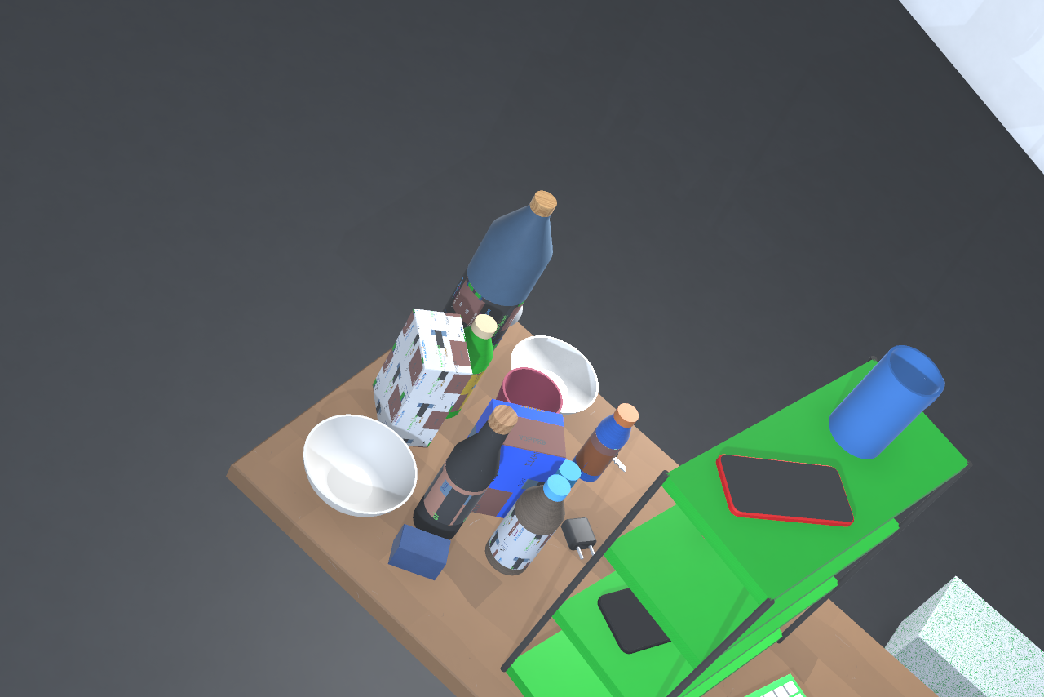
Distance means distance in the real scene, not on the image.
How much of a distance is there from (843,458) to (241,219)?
1.848 m

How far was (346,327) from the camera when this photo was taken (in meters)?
3.066

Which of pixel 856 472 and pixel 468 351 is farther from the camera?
pixel 468 351

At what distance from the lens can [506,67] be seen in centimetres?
384.2

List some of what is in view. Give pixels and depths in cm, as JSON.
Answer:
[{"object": "block", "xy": [419, 552], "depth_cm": 177.4}, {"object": "bowl", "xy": [359, 465], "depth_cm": 186.5}]

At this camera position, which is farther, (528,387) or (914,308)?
(914,308)

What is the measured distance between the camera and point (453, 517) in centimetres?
180.5

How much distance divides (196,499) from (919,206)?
2399 mm

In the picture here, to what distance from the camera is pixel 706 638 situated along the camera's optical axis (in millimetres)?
1543

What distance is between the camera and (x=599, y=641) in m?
1.657

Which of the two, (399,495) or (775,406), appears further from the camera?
(775,406)

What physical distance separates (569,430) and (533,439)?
0.806 ft

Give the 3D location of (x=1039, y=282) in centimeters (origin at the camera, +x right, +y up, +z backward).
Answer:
(146.6, 18.6, -421.5)

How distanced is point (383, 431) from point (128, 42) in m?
1.816

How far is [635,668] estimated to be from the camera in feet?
5.429

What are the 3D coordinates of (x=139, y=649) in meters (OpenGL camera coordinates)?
(-0.630, -0.494, -2.446)

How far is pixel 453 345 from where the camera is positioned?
183.5cm

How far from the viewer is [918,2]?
4.881 meters
